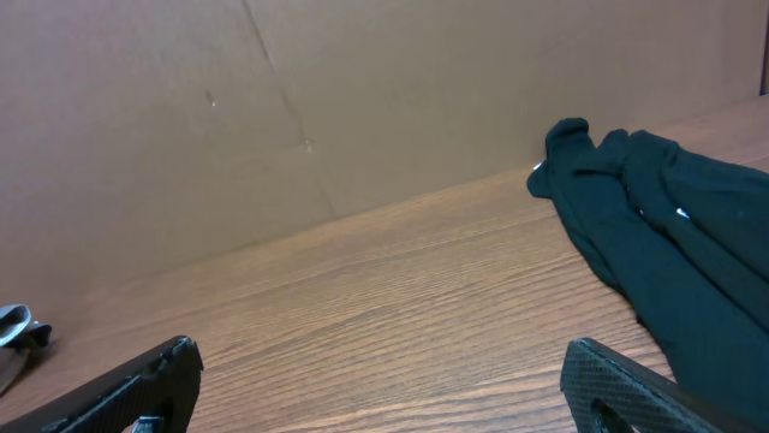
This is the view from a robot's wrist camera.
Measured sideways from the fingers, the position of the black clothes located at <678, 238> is 0.246 metres to the right.
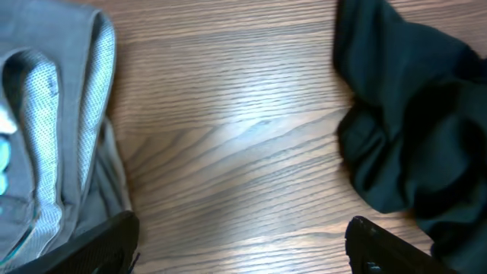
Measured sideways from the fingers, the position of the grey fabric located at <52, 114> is 0.115 metres to the left.
